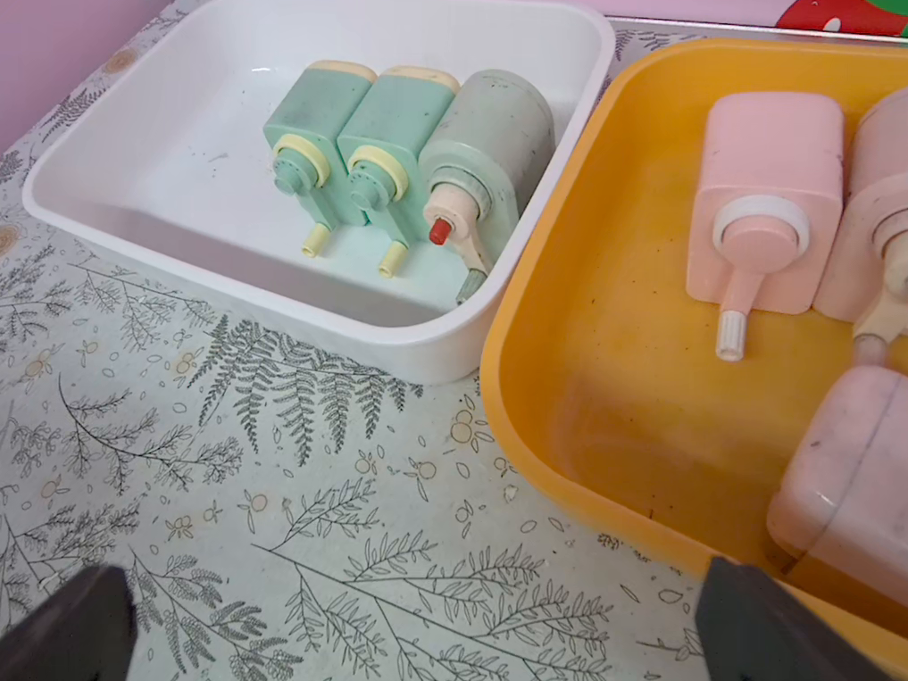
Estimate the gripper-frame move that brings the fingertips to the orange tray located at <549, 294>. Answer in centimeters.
6.1 to the right, 4.8 down, 18.0 forward
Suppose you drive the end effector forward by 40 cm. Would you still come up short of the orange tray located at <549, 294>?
no
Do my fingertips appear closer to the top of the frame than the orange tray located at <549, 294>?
no
